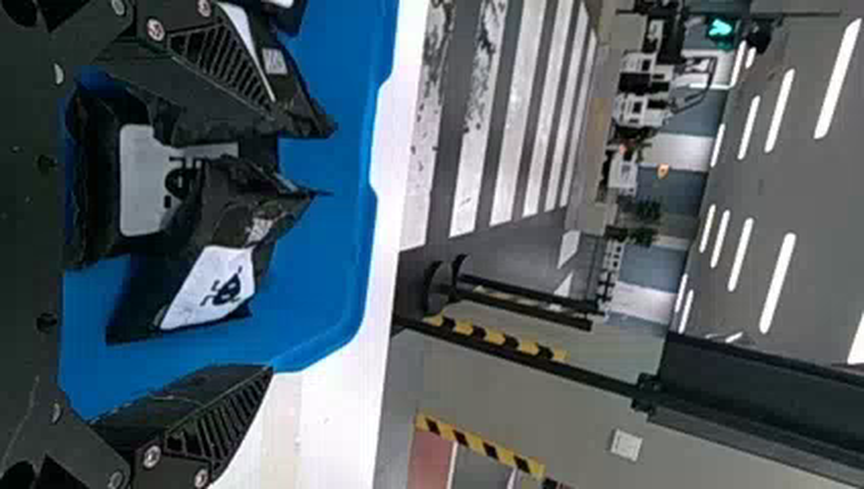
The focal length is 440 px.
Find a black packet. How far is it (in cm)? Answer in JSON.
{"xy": [192, 286], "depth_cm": 23.8}
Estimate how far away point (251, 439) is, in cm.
37.3
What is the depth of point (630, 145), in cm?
876.3
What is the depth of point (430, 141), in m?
2.18
